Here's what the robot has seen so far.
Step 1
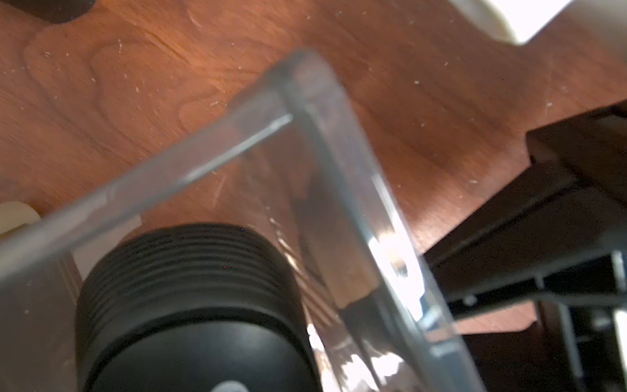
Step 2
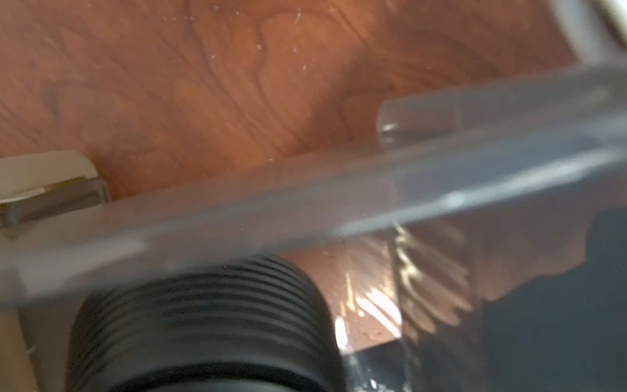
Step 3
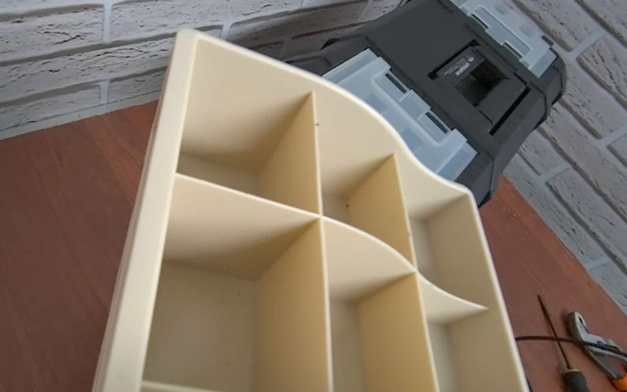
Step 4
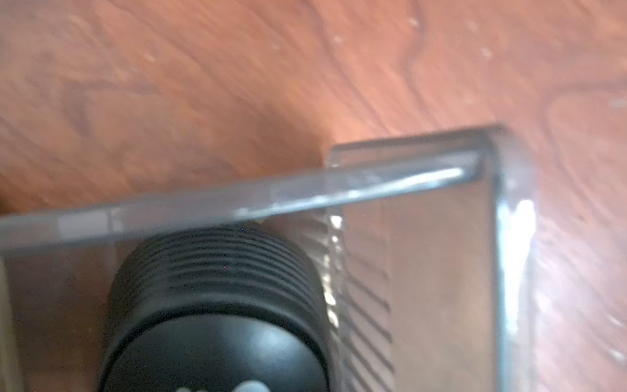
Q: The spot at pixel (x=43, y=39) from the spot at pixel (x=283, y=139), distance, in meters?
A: 0.077 meters.
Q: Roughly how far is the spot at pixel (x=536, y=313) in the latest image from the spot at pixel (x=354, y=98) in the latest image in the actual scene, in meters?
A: 0.080 meters.
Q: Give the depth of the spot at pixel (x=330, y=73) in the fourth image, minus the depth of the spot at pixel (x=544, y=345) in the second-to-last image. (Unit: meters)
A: -0.480 meters.
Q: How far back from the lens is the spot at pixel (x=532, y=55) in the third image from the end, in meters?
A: 0.182 meters.
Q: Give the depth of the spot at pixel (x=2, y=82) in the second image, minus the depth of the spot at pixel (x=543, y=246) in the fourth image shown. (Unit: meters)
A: 0.025 meters.
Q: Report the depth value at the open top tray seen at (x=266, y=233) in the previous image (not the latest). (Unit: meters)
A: 0.161 meters.
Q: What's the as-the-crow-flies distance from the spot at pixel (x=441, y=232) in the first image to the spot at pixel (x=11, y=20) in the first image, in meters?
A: 0.221 meters.
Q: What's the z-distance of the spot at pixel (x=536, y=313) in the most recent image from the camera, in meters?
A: 0.135 meters.
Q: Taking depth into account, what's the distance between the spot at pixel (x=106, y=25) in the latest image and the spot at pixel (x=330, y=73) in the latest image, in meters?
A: 0.066 meters.
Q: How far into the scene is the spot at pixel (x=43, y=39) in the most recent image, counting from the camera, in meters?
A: 0.104 meters.
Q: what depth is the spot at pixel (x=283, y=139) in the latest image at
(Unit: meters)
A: 0.118 meters.
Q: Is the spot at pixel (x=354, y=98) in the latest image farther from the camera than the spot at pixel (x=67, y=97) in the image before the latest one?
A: No.
